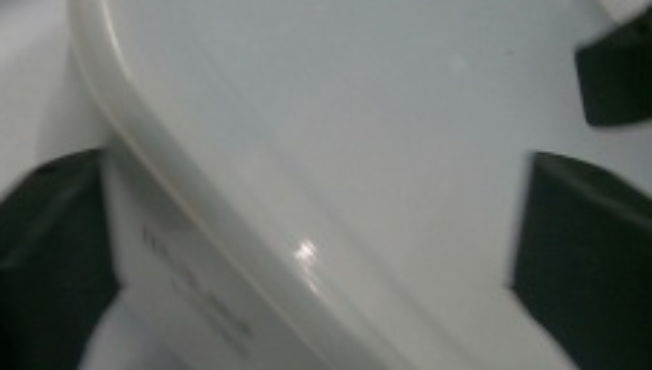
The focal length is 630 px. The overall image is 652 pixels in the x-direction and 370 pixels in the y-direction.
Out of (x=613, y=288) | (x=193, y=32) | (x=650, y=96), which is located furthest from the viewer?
(x=650, y=96)

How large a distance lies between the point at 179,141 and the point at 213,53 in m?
0.020

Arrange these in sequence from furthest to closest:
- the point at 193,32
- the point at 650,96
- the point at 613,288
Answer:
the point at 650,96, the point at 193,32, the point at 613,288

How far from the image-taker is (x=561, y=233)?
97mm

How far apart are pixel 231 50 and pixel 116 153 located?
2.8cm

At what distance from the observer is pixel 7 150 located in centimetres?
16.0

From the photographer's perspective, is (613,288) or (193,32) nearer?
(613,288)

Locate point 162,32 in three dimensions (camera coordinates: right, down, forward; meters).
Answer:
(-0.028, -0.025, 0.103)

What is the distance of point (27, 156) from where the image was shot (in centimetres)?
16.1

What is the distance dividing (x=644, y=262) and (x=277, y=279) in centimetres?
5.3

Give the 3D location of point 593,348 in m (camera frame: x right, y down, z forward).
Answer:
(0.037, 0.023, 0.090)

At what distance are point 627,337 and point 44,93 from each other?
0.521 ft

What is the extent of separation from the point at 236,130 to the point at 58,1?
0.130 m

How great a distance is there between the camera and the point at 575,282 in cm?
9.3

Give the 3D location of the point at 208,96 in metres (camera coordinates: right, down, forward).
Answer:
(-0.020, -0.015, 0.104)

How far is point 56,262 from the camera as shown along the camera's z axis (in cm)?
8.0

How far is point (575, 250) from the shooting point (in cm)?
9.4

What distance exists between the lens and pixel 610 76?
0.150m

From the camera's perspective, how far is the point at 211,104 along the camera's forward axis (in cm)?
10.3

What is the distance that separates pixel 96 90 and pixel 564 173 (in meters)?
0.075

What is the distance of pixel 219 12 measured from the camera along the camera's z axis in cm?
11.4
